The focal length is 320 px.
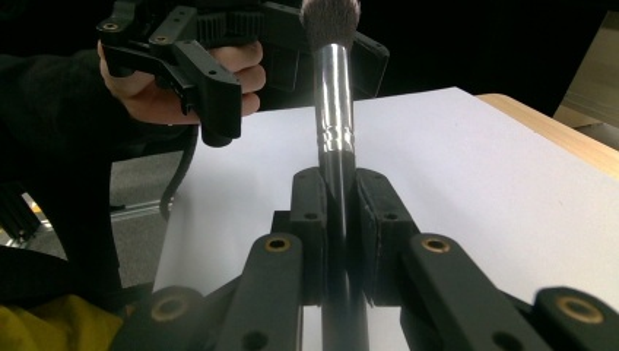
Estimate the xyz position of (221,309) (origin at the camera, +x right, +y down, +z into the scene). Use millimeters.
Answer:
(-17, 26, 61)

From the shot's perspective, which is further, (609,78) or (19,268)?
(609,78)

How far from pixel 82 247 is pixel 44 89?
0.892ft

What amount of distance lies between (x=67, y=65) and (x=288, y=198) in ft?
0.77

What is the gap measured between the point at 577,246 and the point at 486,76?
89.2cm

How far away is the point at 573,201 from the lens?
1.089 feet

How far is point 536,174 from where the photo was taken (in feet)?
1.22

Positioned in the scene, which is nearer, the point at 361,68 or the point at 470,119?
the point at 361,68

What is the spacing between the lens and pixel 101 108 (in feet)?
0.88

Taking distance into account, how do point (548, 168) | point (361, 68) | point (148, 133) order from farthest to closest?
point (548, 168) → point (148, 133) → point (361, 68)

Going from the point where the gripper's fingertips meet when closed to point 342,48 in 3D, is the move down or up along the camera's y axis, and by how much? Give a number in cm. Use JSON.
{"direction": "up", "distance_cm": 4.9}

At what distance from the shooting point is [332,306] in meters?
0.08

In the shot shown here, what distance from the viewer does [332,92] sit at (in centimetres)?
9.7

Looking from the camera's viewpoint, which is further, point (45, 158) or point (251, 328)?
point (45, 158)

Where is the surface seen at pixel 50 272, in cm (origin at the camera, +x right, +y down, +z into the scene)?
(-28.0, 10.7, 34.0)

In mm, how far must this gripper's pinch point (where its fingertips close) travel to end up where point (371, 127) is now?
392

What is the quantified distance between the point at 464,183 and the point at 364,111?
22.5 cm

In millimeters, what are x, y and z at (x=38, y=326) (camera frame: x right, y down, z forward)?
(-257, 145, 300)

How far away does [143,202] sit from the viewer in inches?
55.96

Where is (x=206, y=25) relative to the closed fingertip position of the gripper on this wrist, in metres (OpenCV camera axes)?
(-0.063, -0.086, 0.056)

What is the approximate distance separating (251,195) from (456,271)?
321 mm

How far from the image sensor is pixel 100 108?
26.9 cm

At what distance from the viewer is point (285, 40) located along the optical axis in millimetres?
177

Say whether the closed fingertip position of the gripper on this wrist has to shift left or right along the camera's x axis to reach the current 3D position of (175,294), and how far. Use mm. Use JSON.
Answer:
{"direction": "left", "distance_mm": 34}

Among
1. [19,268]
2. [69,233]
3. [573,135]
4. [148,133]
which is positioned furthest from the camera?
[573,135]

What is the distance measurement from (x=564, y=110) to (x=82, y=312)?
6.267ft

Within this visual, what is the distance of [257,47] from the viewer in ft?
0.66
